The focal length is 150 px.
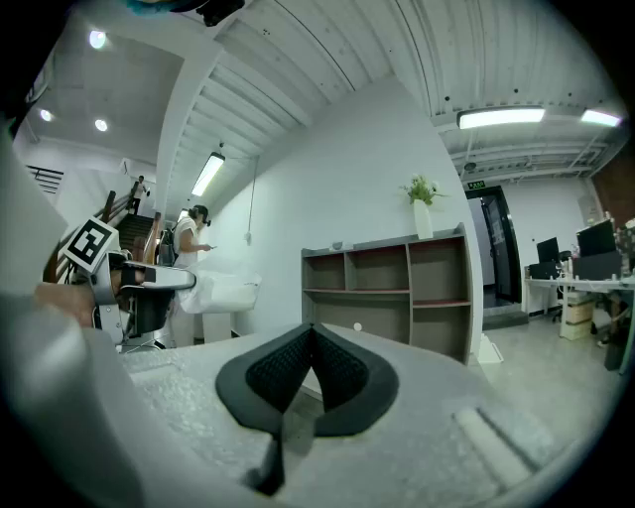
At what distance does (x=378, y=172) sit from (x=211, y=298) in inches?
39.75

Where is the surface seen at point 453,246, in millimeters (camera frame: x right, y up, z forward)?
(634, 29, 558)

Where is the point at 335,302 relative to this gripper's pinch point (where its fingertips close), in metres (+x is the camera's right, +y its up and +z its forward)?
(0.120, -0.258, 0.808)

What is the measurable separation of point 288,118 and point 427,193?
5.329 feet

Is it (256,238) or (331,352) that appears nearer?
(331,352)

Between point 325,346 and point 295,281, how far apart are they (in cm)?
107.8

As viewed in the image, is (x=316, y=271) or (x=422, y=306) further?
(x=316, y=271)

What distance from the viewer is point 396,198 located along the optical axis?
2.497 feet

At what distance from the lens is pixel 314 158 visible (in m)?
1.157

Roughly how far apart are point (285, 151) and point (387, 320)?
177.1 centimetres

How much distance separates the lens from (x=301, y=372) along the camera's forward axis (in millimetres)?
90

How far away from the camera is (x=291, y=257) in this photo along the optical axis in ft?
3.892

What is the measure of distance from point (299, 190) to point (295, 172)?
0.729ft

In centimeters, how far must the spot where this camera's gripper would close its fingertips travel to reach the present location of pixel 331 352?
3.1

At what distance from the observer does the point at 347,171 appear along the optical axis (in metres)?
0.959

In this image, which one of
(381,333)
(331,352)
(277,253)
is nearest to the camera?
(331,352)

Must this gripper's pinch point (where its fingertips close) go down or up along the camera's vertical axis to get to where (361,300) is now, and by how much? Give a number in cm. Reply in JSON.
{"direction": "down", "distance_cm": 21.9}

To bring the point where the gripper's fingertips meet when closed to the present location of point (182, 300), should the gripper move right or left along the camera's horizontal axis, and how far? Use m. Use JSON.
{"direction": "left", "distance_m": 0.197}

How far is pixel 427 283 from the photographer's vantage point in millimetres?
621

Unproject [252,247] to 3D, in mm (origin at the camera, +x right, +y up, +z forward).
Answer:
(-707, 57, 1547)

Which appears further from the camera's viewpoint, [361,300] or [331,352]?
[361,300]

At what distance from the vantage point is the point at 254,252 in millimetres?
1512

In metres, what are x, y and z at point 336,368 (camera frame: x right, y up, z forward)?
(0.011, -0.069, 0.076)

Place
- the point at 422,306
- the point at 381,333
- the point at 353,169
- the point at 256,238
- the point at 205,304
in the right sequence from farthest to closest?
the point at 256,238 → the point at 353,169 → the point at 381,333 → the point at 422,306 → the point at 205,304

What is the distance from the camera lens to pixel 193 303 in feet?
0.591

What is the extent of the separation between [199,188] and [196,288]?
277.8cm

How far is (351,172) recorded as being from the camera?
940 mm
